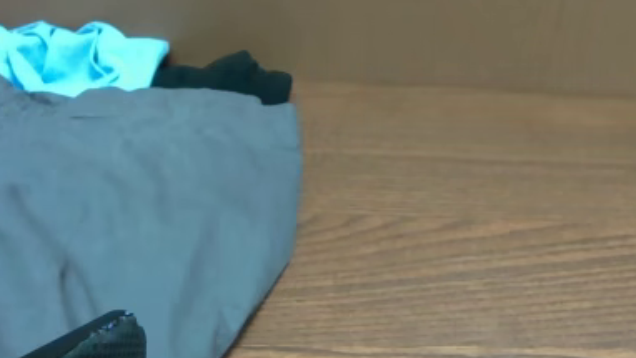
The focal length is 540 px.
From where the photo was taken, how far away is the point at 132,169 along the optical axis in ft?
1.230

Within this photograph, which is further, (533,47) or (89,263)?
(533,47)

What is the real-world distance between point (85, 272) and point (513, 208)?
29.2cm

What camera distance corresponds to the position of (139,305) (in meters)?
0.282

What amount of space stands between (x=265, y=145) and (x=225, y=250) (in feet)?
0.459

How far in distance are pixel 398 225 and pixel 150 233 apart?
0.546ft

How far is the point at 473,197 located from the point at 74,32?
44.5 cm

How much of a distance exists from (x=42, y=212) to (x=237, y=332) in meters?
0.131

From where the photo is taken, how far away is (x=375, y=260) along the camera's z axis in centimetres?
36.1

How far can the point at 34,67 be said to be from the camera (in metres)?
0.525

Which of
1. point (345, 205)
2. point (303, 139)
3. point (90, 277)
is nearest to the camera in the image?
point (90, 277)

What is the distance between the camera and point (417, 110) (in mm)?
551

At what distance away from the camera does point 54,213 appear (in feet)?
1.077

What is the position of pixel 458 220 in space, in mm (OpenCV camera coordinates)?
(106, 31, 396)

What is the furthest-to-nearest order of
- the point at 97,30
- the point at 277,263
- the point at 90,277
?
1. the point at 97,30
2. the point at 277,263
3. the point at 90,277

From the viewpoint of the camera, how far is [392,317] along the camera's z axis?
1.051 ft

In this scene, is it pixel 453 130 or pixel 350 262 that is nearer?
pixel 350 262

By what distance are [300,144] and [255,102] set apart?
56 millimetres

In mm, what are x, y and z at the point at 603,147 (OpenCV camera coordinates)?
(278, -30, 491)

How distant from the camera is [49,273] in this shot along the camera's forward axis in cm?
28.9

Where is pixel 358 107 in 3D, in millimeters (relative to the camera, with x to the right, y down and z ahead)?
(43, -73, 552)

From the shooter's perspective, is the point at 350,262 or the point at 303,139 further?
the point at 303,139

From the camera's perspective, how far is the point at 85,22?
589 mm
